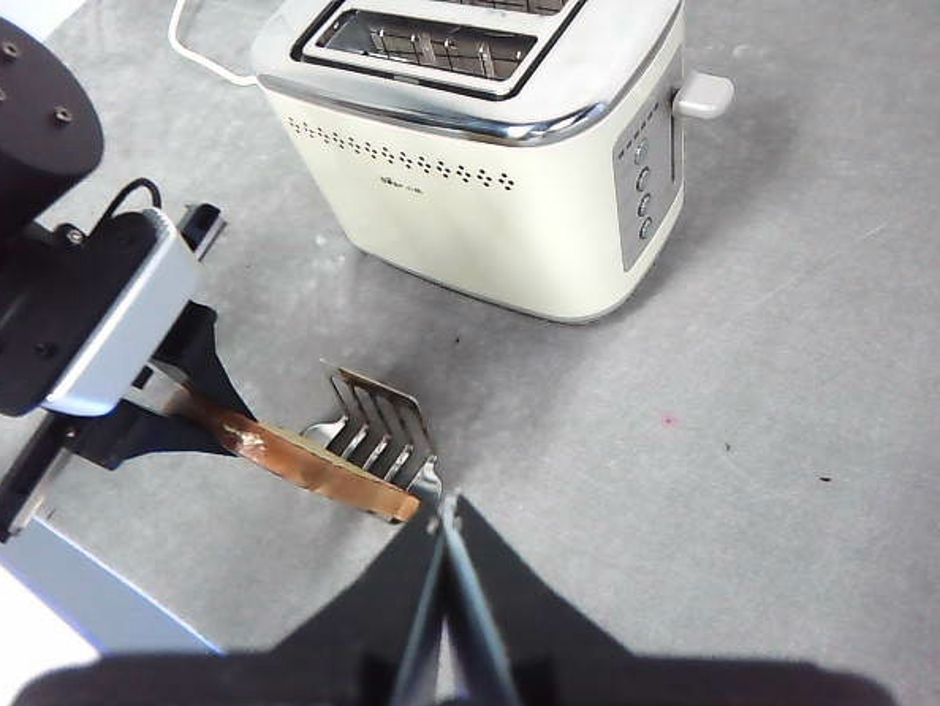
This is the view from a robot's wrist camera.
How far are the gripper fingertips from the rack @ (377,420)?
0.369m

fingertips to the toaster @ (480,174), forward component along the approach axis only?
0.291m

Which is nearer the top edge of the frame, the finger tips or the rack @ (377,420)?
The rack @ (377,420)

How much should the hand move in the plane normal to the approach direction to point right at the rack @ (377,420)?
Left: 0.048m / down: 0.132m

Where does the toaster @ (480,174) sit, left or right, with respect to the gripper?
Right

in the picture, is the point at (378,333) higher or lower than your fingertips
Higher

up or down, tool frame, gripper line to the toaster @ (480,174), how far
Up: 0.035m

